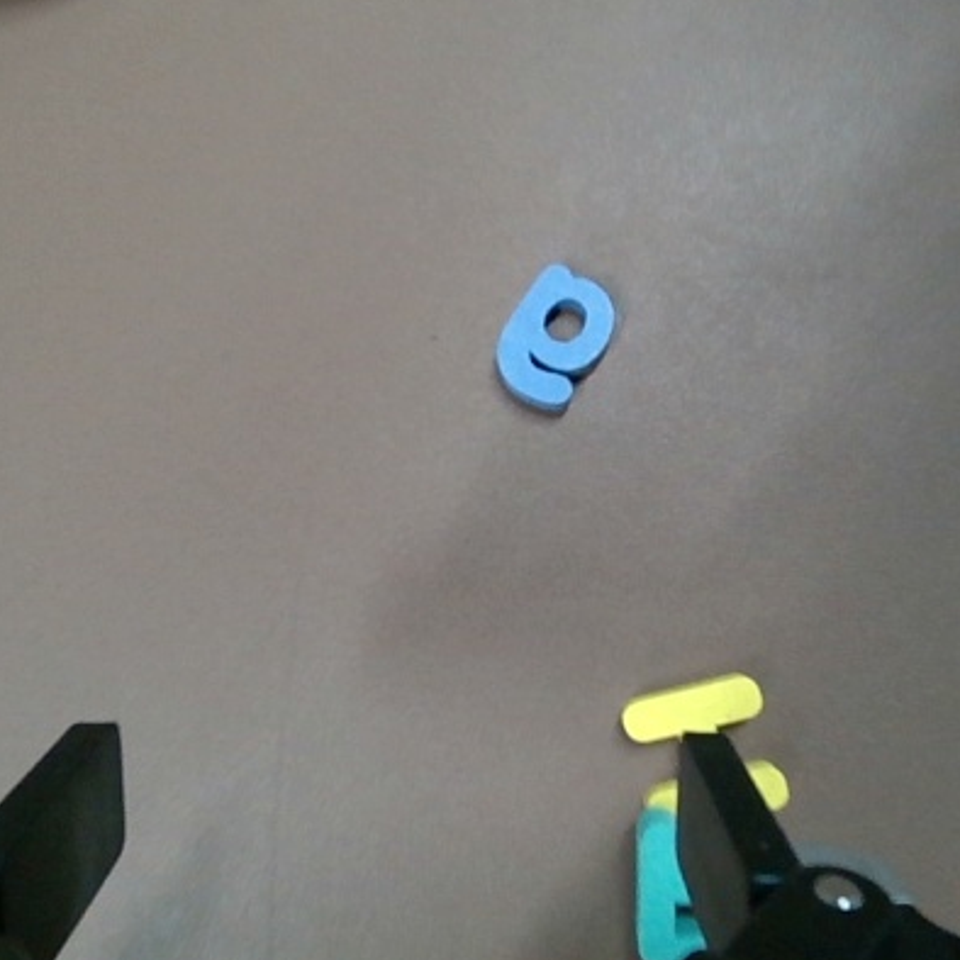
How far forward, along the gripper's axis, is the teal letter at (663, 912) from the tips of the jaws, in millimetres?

35

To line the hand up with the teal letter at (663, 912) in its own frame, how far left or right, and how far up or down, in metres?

right: 0.054 / down: 0.047

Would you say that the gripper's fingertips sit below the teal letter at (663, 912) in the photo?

no

